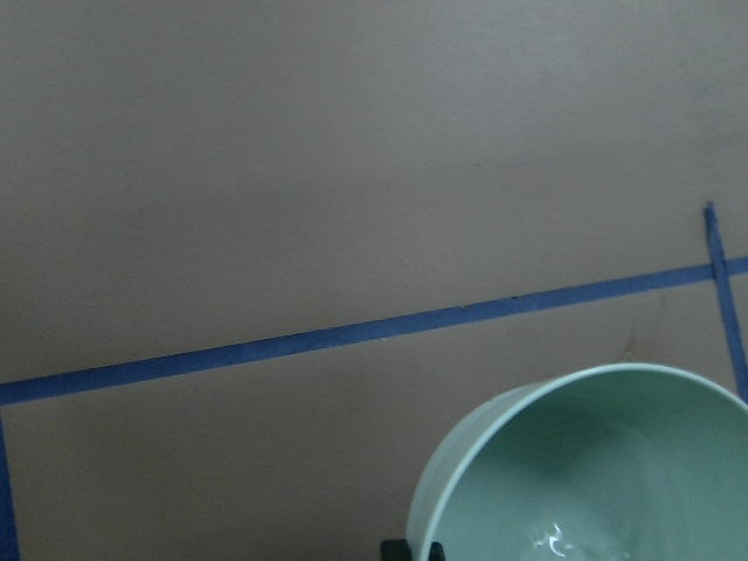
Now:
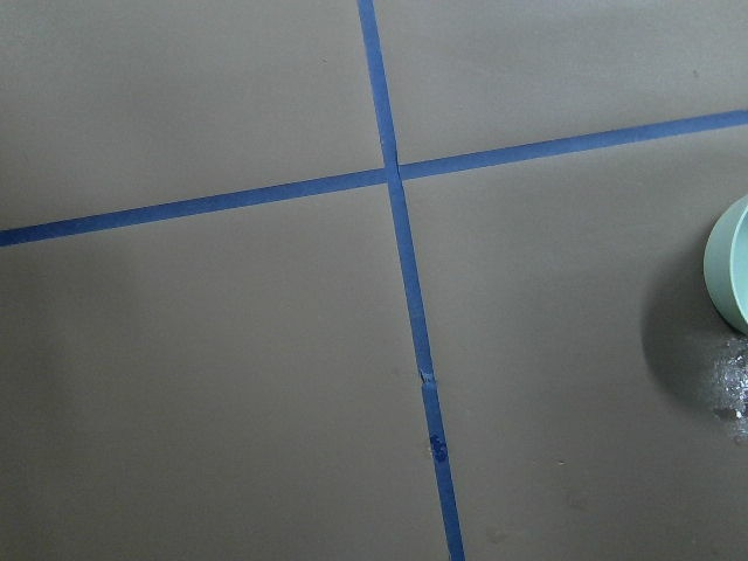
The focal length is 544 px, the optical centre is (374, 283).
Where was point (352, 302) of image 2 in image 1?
out of view
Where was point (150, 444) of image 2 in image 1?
out of view
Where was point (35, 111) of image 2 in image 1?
out of view
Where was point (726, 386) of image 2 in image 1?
out of view
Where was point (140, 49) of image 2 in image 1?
out of view
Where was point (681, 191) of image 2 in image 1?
[385, 410]
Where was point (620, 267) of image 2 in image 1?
[306, 513]
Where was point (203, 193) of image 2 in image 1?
out of view
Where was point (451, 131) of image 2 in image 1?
[75, 338]
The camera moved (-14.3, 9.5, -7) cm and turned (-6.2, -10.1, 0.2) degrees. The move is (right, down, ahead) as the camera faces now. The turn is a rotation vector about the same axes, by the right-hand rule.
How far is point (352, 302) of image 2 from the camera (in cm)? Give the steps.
Same point in image 1: out of view, so can't triangulate
Estimated depth: about 34.9 cm
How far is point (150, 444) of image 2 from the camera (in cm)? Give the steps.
Same point in image 1: out of view, so can't triangulate
Estimated depth: about 34.8 cm
